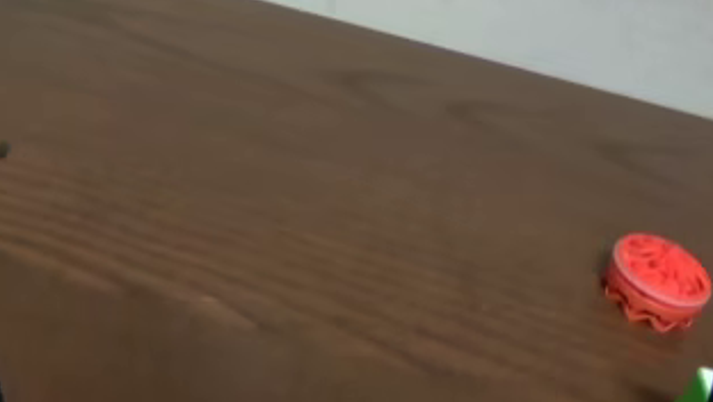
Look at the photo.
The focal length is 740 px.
Q: Verify: the spot at pixel (197, 206) has smaller depth from the camera than the spot at pixel (151, 307). Answer in JSON.
A: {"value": false}
Q: Verify: the spot at pixel (163, 92) has smaller depth from the camera than the spot at pixel (462, 346). Answer in JSON.
A: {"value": false}
Q: Verify: the spot at pixel (257, 277) has smaller depth from the camera than the spot at pixel (542, 254). Answer in JSON.
A: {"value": true}
Q: Depth estimate for the spot at pixel (556, 224), please. Give it in centimeters. Answer in JSON.
A: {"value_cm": 45}
